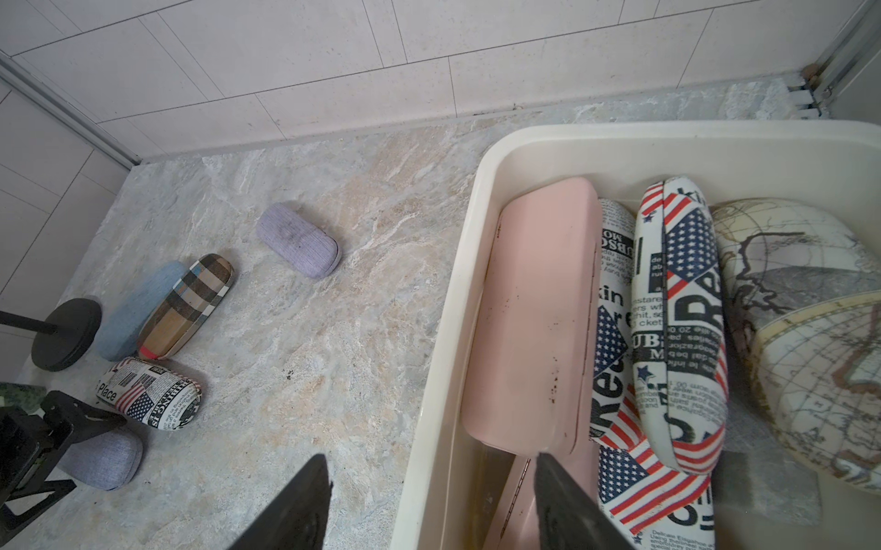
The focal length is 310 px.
If only the left half of the picture were blacked out, would the flag-print case at <677, 324> be mostly blacked out too?

No

Turning the photo upside down by spinning it 180 degrees, on which side would the flag-print case at <677, 324> appear, left or right?

Left

